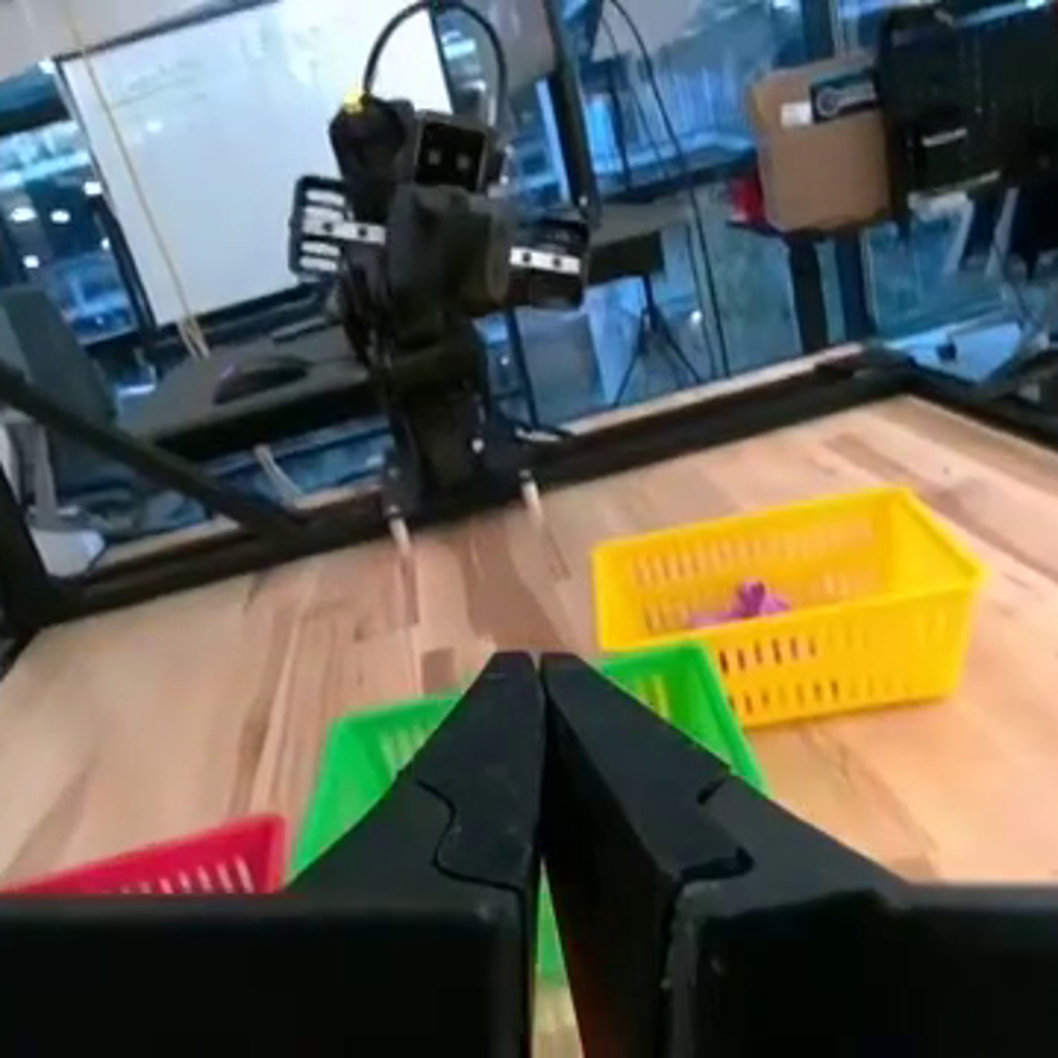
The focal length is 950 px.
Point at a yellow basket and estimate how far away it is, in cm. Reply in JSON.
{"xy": [859, 559], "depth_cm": 46.4}
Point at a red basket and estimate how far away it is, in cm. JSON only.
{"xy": [218, 862], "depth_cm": 34.4}
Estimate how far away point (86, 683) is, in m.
0.649
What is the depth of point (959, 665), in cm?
38.1
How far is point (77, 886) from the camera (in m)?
0.342
